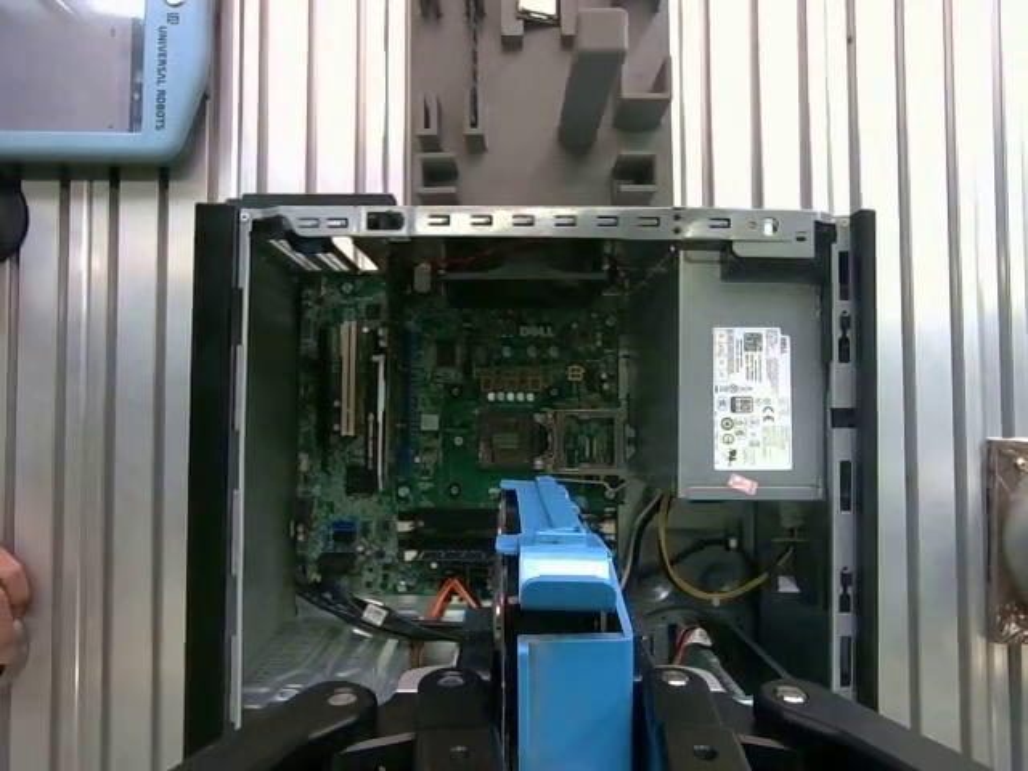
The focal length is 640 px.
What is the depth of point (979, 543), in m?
0.502
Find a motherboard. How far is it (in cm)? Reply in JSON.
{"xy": [434, 400], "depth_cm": 48.5}
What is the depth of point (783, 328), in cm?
34.6
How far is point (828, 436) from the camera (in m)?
0.338
